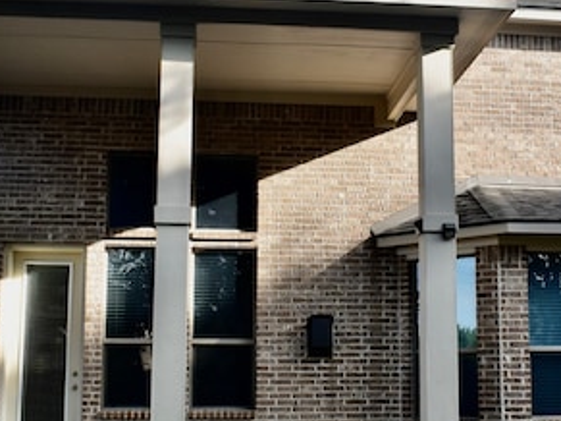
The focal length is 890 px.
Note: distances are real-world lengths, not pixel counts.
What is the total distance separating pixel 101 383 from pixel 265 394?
167cm

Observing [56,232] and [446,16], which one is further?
[56,232]

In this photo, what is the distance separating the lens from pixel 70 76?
9.28 meters

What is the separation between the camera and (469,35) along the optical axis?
7753 millimetres

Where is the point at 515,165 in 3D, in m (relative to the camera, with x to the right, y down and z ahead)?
(2.61, -0.50, 9.78)

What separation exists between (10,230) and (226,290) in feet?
7.58

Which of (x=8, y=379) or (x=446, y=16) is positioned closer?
(x=446, y=16)

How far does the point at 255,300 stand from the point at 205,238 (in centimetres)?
85

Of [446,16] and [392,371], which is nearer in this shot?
[446,16]

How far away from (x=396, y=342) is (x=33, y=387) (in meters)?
3.79

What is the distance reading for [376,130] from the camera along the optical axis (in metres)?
9.80

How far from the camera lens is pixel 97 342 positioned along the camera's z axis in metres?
9.30

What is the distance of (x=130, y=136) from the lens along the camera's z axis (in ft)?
31.7

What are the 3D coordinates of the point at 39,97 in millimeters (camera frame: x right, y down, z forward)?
(-2546, -1196, 9703)

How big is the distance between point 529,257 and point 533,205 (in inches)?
21.1

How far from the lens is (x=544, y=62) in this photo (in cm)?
1001

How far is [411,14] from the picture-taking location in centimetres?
738

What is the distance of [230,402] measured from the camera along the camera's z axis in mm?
9326

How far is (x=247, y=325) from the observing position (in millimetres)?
9503

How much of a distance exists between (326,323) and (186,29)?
11.6 feet

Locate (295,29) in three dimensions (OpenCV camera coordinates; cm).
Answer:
(14, -153, 761)
